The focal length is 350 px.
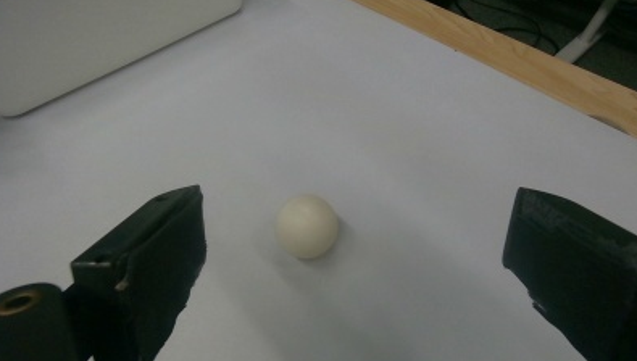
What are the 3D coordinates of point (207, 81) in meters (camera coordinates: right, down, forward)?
(-0.106, -0.094, 0.334)

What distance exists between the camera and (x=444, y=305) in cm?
21.7

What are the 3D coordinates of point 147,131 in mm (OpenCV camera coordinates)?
(-145, -42, 297)

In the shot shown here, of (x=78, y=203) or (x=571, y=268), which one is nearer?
(x=571, y=268)

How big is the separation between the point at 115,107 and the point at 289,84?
0.158m

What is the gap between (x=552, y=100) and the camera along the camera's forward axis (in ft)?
1.056

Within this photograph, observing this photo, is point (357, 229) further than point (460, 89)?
No

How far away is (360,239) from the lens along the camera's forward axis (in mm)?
242

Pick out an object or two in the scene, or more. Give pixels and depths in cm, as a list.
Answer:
- bin [74, 41]: 29.3 cm
- ball [308, 226]: 20.7 cm
- wooden strip [541, 71]: 37.2 cm

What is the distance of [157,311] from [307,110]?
26.2 centimetres

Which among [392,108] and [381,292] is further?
[392,108]

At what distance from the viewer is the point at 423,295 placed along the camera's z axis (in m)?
0.220

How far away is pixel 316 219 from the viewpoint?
8.19 inches

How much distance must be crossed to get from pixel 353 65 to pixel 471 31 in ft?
0.562

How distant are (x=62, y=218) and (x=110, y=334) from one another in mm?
239

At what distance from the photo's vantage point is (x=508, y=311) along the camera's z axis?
0.214 m

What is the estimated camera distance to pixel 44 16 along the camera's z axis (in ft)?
0.881

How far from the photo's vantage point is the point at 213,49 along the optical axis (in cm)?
36.3
